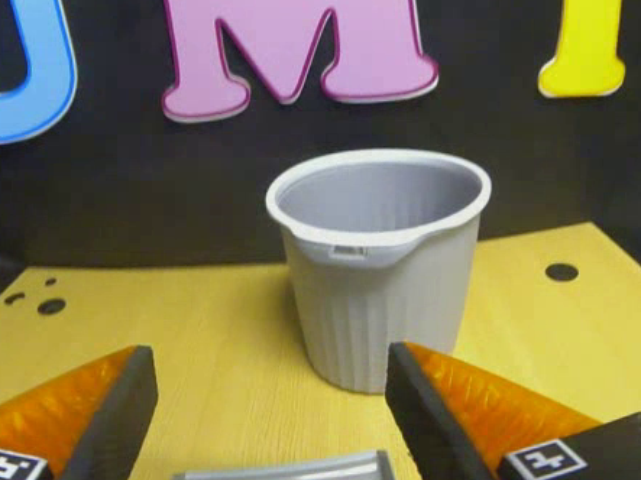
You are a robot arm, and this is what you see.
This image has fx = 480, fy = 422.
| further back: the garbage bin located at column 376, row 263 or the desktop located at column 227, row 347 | the desktop |
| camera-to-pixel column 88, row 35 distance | 435 mm |
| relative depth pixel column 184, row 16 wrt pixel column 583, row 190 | -224 mm |
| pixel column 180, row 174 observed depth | 572 mm |
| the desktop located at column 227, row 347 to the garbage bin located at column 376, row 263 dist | 310 mm |
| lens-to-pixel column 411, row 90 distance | 518 mm |
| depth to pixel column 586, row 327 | 525 mm |
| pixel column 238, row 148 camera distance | 554 mm |
